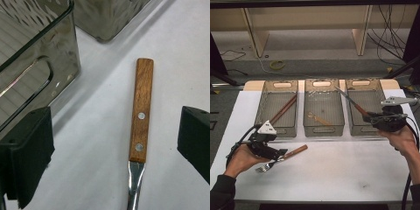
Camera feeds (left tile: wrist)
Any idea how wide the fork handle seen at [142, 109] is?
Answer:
Best guess: 0.013 m.
